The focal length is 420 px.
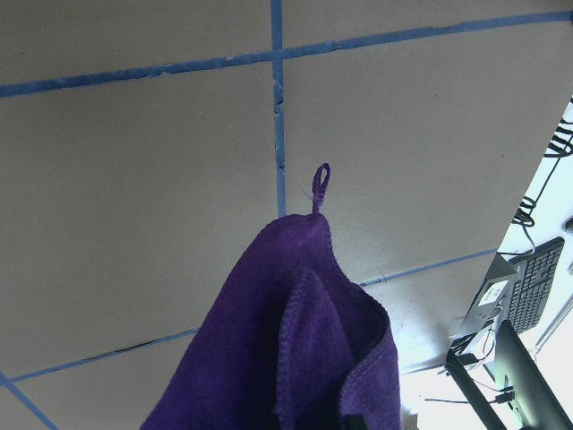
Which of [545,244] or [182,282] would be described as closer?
[182,282]

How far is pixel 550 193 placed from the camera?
2.717 feet

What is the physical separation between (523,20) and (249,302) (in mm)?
450

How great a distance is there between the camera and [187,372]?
17.3cm

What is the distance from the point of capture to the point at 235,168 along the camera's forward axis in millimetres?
456

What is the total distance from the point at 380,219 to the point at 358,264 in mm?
93

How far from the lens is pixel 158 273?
524 mm

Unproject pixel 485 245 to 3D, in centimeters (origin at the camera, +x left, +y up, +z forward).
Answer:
(-34.8, -5.0, 72.8)

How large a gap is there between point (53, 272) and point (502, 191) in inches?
24.69

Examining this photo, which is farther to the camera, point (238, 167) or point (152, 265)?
point (152, 265)

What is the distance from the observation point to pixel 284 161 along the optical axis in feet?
1.543

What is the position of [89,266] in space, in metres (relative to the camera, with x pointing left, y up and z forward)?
(0.228, -0.057, 0.482)

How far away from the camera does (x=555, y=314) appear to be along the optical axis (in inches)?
53.08

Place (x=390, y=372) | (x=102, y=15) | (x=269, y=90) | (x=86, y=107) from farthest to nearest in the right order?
(x=269, y=90) → (x=86, y=107) → (x=102, y=15) → (x=390, y=372)

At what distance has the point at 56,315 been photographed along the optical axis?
1.695ft

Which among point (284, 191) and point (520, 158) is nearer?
point (284, 191)

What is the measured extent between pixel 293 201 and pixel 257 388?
36.0cm

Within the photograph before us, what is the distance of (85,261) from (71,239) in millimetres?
37

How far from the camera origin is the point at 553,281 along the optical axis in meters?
1.151

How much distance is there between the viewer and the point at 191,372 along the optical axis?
172 mm

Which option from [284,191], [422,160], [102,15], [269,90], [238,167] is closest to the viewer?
[102,15]

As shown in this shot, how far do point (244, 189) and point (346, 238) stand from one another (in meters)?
0.187

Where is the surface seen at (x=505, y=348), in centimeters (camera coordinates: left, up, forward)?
(-49.2, -29.6, 93.6)
